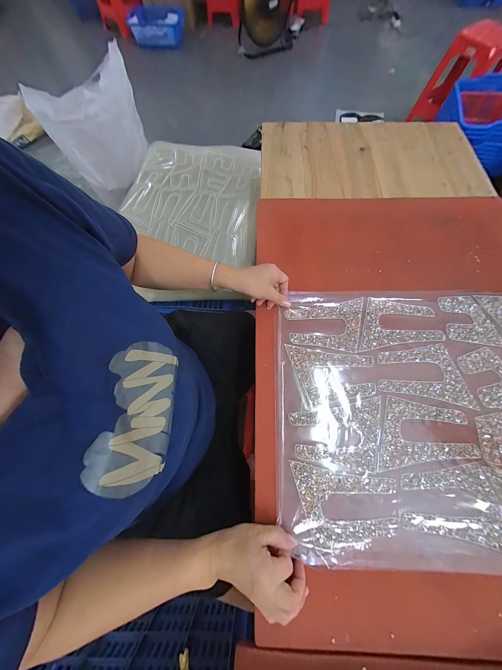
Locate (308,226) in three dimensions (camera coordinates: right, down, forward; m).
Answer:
(0.150, -0.284, 0.582)

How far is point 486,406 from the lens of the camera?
0.374 meters

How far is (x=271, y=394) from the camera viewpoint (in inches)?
15.47

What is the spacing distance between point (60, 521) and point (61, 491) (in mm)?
23

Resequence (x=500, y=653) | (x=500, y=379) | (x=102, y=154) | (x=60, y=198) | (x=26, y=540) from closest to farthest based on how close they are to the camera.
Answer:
(x=26, y=540)
(x=60, y=198)
(x=500, y=653)
(x=500, y=379)
(x=102, y=154)

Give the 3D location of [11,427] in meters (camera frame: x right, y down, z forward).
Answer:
(-0.159, 0.061, 0.147)

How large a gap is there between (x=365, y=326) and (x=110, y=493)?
449 mm

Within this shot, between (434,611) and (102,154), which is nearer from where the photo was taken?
(434,611)

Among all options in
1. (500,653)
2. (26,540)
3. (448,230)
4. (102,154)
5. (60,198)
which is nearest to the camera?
(26,540)

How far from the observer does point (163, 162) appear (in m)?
0.833

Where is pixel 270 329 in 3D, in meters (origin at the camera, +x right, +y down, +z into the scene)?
(0.039, -0.011, 0.438)

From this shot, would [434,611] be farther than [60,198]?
Yes

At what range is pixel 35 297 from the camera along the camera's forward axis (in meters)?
0.170

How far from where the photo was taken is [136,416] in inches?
9.28

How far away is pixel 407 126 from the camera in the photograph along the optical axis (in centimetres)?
64.7

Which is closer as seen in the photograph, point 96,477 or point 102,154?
point 96,477

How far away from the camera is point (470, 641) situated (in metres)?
0.280

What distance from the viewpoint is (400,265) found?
0.568 m

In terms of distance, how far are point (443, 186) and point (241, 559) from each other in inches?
35.74

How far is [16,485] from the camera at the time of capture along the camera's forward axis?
0.152 metres

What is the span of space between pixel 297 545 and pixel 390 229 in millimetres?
653

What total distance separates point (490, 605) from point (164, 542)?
44.2cm

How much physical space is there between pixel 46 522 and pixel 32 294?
0.172 metres
